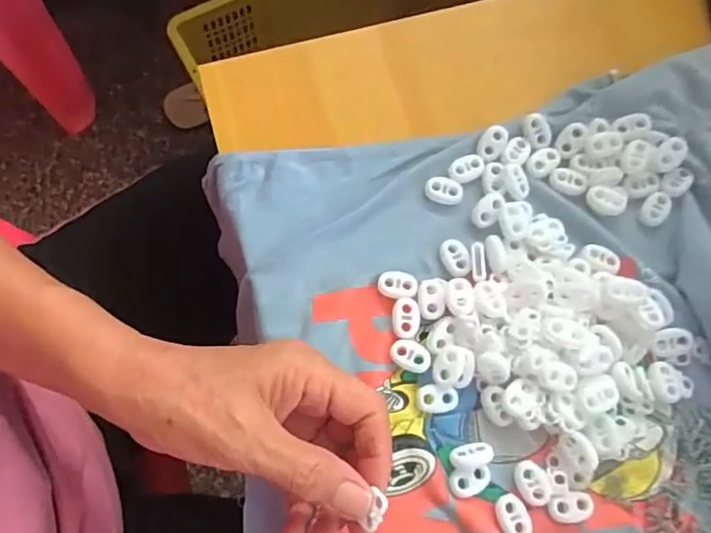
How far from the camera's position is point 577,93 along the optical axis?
14.27 inches

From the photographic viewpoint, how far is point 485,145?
13.82 inches

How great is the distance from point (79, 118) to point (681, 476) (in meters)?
0.898

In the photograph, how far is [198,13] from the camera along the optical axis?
708mm

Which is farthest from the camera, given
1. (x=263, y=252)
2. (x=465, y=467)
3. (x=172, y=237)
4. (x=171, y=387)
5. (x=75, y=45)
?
(x=75, y=45)

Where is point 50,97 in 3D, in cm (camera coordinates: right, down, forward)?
(-45.5, -25.2, 82.5)

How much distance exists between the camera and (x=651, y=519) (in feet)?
0.997

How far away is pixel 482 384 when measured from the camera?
1.033 feet

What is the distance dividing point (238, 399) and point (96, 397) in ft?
0.225

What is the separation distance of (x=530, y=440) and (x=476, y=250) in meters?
0.108

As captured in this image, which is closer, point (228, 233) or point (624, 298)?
point (624, 298)

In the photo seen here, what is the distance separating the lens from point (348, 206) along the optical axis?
33.9 centimetres

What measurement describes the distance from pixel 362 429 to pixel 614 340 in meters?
0.152

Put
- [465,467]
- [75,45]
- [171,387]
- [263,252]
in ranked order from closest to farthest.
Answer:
1. [171,387]
2. [465,467]
3. [263,252]
4. [75,45]

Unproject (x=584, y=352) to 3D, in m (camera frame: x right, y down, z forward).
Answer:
(0.119, 0.045, 0.305)

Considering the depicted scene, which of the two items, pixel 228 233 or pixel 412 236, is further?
pixel 228 233

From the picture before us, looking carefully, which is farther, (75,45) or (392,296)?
(75,45)

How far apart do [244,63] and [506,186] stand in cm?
18.5

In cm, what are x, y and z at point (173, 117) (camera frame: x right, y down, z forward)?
(-30.0, -24.5, 92.1)

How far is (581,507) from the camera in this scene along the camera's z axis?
300 millimetres

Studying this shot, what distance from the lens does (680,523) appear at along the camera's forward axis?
0.995 ft

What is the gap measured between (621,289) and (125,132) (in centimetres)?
83.2

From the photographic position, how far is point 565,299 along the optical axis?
319 mm
